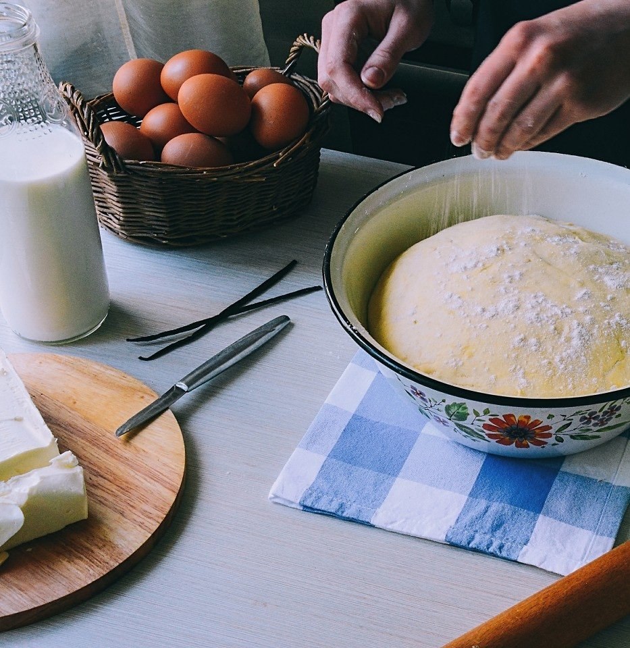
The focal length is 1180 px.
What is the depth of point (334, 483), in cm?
75.9
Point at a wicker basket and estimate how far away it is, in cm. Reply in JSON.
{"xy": [200, 190], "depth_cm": 91.2}
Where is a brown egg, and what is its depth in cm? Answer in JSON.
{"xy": [215, 104], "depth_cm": 93.2}
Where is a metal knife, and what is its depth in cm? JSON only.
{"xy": [206, 372], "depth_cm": 83.2}
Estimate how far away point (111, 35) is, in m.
1.12
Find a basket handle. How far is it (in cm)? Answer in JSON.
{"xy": [90, 127], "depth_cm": 87.2}
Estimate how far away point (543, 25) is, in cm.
72.8
